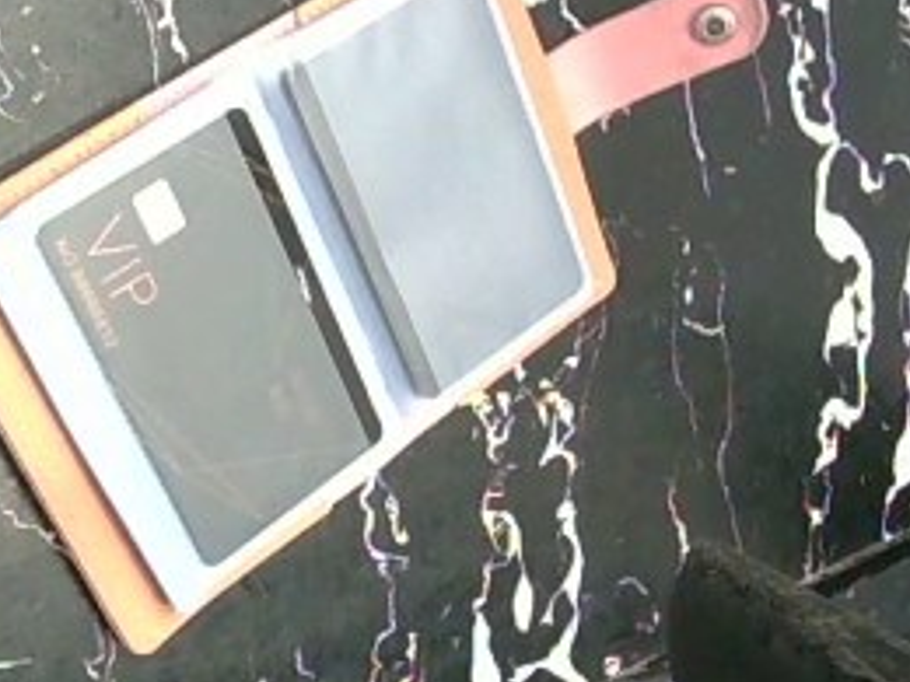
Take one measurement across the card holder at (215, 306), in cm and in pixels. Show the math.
True size ≈ 9.8 cm
Edges: (267, 29), (481, 386)
Size in pixels = √((481 − 267)² + (386 − 29)²) = 416 px
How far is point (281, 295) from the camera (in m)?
0.30
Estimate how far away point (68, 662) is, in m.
0.30
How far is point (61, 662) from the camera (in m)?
0.30
